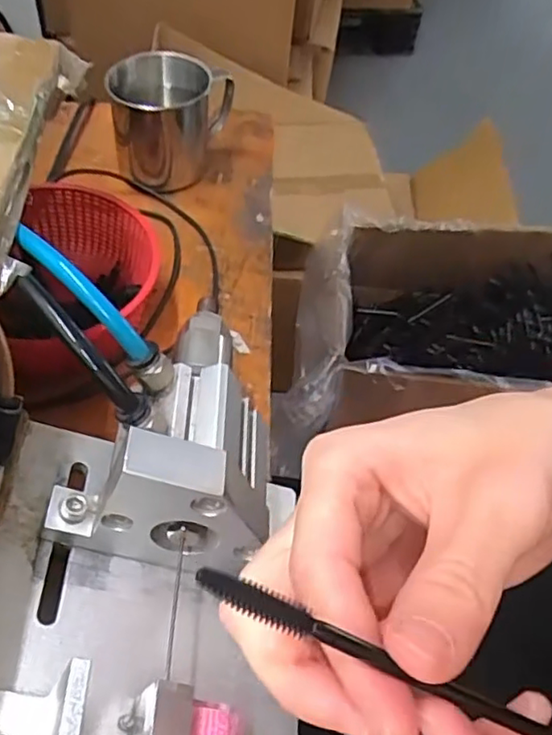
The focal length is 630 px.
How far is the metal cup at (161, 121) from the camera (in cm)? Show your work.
Edges: (169, 50), (169, 193)
Physical size ~ 10.5 cm
Size in pixels = 193 - 50 = 143 px
Distance = focal length * physical size / size in pixels = 630 * 10.5 / 143 = 46.3 cm
